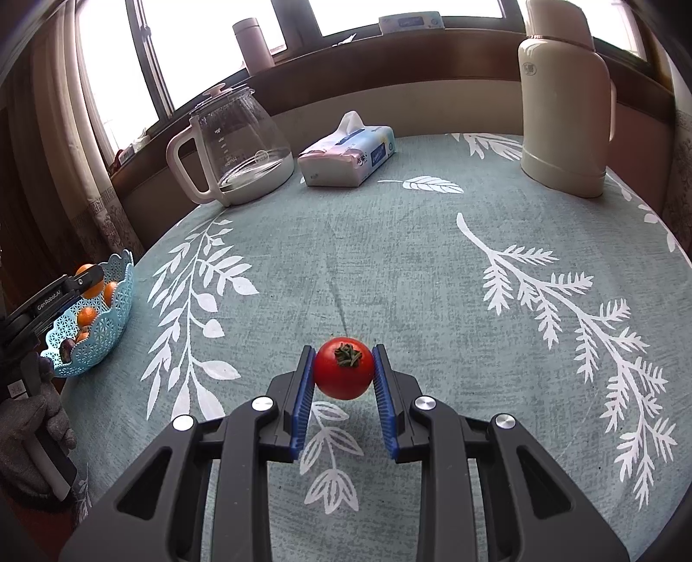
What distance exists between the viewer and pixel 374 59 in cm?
37.7

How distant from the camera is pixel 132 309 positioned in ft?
0.87

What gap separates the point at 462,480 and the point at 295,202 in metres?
0.32

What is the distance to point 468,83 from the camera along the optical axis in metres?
0.36

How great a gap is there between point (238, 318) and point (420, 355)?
0.14 metres

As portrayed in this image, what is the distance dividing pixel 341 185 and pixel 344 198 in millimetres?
45

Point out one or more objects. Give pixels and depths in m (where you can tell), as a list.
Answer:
- leaf-patterned tablecloth [432,268]: 0.187 m
- cream thermos [562,99]
- small red tomato [344,368]: 0.106 m

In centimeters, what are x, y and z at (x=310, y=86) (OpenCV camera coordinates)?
(-7.0, -41.7, 44.1)

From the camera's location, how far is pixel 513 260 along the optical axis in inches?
6.59

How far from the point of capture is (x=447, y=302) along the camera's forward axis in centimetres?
16.2

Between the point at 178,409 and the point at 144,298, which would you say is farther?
the point at 144,298

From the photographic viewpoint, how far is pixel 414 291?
17.6 centimetres

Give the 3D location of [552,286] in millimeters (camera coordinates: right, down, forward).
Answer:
(143, 1, 142)

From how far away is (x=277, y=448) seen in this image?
6.4 centimetres

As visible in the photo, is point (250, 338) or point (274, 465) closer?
point (274, 465)

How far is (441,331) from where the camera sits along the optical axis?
0.15 metres

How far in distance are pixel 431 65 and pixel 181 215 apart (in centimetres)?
83.3
